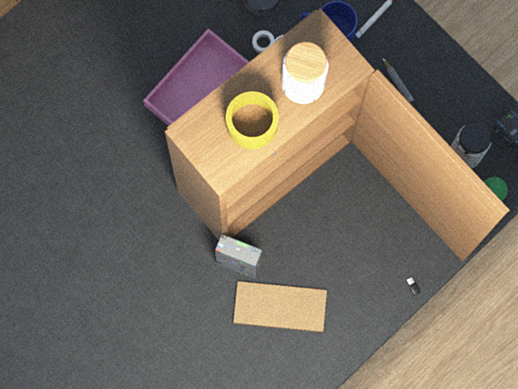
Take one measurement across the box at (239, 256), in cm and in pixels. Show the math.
Actual size ~ 9.7 cm
Edge pixels: (216, 247), (259, 265)
Size in pixels = sqrt((259 - 216)**2 + (265 - 247)**2) = 47 px
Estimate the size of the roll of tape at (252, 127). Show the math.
Actual size ~ 10.3 cm
Edge pixels: (252, 91), (252, 148)
Size in pixels = 148 - 91 = 57 px
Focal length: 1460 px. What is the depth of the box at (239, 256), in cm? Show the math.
Distance from the camera = focal length * actual size / size in pixels = 1460 * 9.7 / 47 = 301.3 cm
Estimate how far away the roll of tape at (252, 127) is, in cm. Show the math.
Distance from the camera = focal length * actual size / size in pixels = 1460 * 10.3 / 57 = 263.8 cm
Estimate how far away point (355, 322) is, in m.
3.149
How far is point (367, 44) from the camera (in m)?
3.279
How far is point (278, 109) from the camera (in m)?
2.702
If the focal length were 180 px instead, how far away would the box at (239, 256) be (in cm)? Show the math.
Distance from the camera = focal length * actual size / size in pixels = 180 * 9.7 / 47 = 37.1 cm
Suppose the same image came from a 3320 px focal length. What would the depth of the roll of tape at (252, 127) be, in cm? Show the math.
Distance from the camera = focal length * actual size / size in pixels = 3320 * 10.3 / 57 = 599.9 cm
